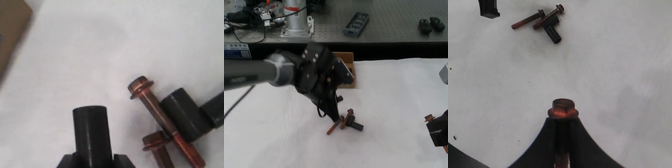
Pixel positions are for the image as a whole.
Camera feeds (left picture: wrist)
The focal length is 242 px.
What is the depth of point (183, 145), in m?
0.166
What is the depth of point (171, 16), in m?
0.184
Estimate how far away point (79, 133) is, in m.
0.117
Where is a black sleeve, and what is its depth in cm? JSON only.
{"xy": [92, 140], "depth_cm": 11.4}
